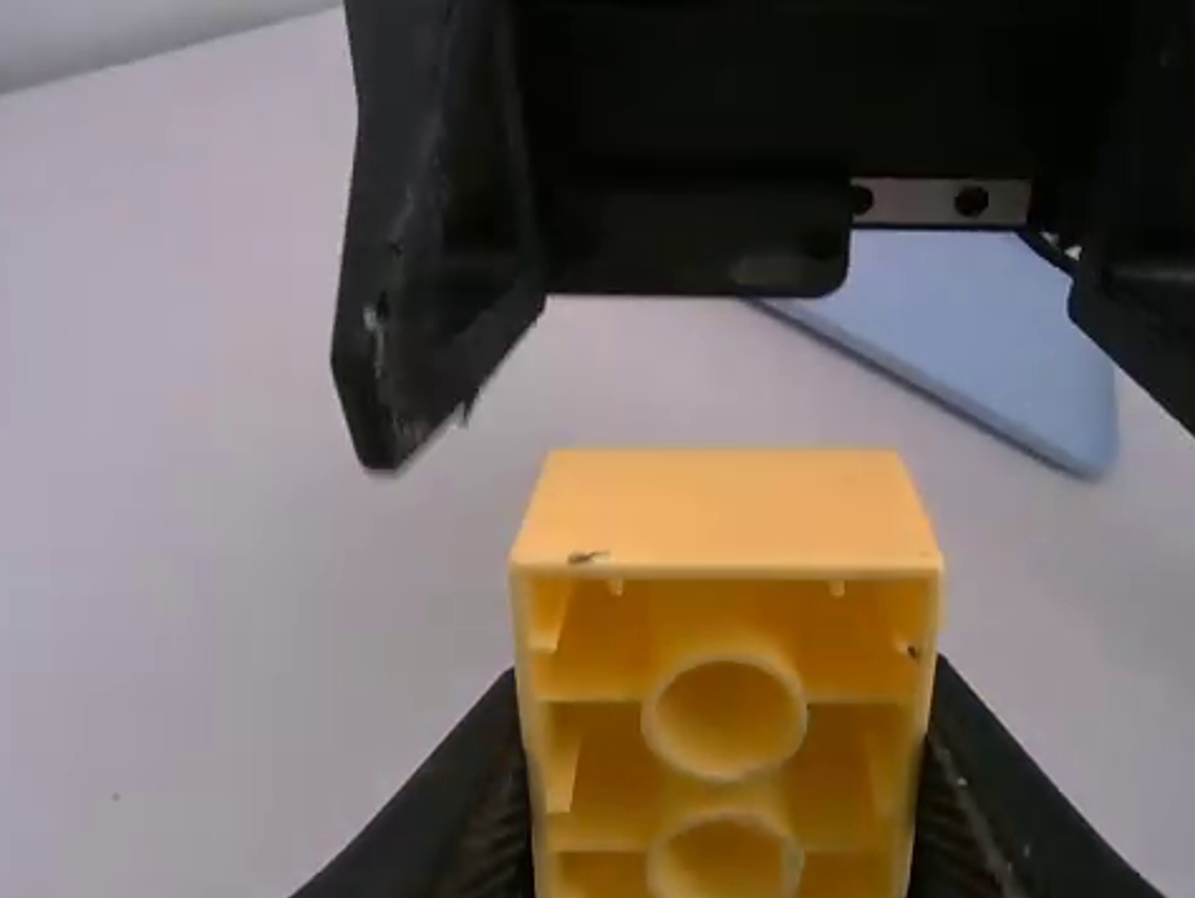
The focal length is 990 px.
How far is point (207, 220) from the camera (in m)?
0.432
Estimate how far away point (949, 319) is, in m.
0.612
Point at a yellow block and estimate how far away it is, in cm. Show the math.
Position in the image: (729, 513)
Edge pixels: (518, 701), (931, 701)
Apparent span = 931 - 518 = 413 px
True span ≈ 3.2 cm
Distance = focal length * true span / apparent span = 990 * 3.2 / 413 = 7.7 cm
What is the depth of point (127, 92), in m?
0.485
